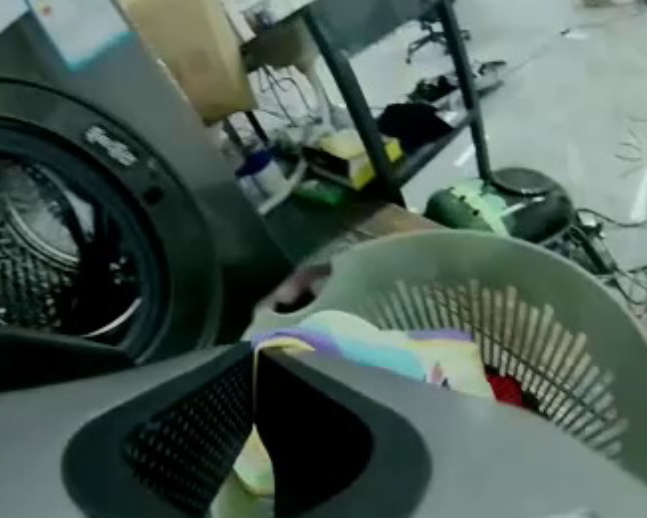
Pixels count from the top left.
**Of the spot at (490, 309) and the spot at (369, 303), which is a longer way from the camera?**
My answer is the spot at (369, 303).

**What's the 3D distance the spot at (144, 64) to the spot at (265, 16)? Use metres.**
It comes to 1.142 m.

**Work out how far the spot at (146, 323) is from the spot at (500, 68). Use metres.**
Straight line: 2.080 m.

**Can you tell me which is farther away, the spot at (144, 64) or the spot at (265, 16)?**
the spot at (265, 16)

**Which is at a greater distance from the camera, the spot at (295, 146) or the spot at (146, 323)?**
That's the spot at (295, 146).

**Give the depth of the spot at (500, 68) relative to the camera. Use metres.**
It's about 1.478 m away.

